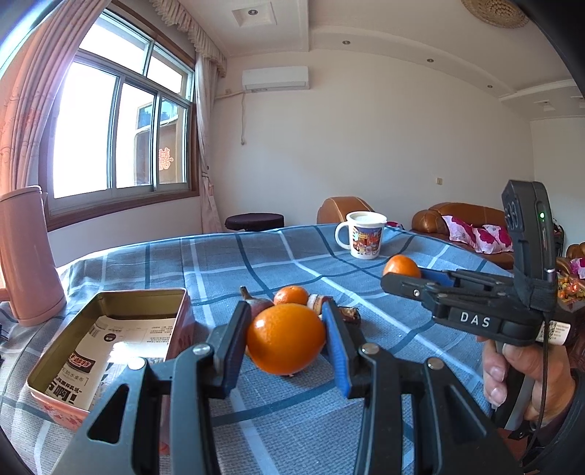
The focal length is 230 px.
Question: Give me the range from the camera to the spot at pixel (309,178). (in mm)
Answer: 2460

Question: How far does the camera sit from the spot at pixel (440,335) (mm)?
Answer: 215

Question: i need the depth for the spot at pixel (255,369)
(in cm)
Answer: 20

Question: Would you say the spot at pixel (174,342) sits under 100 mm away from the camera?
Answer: no

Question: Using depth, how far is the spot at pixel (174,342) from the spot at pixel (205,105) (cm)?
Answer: 248

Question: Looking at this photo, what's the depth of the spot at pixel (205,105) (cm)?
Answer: 190

